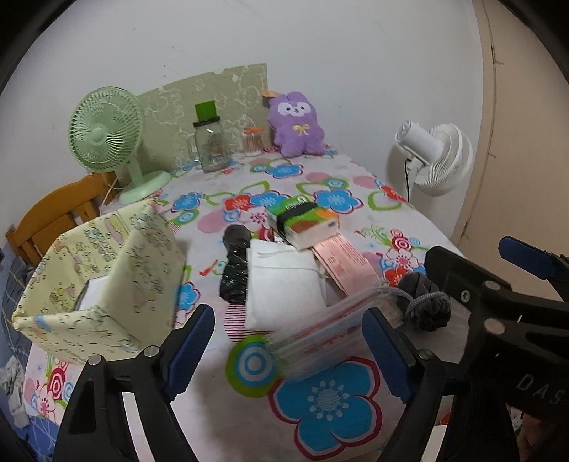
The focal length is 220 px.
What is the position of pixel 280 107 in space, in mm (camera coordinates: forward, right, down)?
(508, -17, -386)

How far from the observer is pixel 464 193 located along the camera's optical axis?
91.4 cm

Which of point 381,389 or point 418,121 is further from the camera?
point 418,121

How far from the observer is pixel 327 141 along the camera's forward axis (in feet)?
2.202

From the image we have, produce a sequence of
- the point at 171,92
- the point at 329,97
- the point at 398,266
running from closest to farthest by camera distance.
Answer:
the point at 398,266
the point at 171,92
the point at 329,97

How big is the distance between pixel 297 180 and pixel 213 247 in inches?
8.91

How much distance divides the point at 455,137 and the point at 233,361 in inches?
31.67

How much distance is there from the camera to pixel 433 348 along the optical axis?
147 mm

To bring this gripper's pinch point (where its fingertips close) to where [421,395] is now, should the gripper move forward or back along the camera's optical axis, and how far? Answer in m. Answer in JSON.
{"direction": "back", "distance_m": 0.082}

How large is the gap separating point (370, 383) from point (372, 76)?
2.723 feet

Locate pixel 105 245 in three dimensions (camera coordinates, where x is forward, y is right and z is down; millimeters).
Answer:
(217, -241, -4)

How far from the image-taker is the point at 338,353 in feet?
0.496

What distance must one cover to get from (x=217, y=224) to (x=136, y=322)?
21.5 cm

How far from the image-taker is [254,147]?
56.6 centimetres

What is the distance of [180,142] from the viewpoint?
1.853ft

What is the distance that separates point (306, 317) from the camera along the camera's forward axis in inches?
6.56

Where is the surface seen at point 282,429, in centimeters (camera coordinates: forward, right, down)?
(11.9, -0.3, 13.1)

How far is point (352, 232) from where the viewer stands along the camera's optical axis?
28.1 cm

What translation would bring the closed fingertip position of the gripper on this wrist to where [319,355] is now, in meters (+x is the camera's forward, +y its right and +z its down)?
(0.016, 0.024, 0.044)

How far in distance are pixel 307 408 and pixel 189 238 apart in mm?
272

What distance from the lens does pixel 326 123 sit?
629 millimetres

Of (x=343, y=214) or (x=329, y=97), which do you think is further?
(x=329, y=97)

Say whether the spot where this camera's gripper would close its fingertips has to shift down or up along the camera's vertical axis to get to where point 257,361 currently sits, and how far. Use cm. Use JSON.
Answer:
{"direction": "down", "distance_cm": 5.9}

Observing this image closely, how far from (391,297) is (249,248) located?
143 millimetres

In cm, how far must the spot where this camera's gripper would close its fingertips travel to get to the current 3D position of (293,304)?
4.1

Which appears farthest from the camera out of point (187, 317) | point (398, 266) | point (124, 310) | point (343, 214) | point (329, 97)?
point (329, 97)

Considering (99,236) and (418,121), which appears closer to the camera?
(99,236)
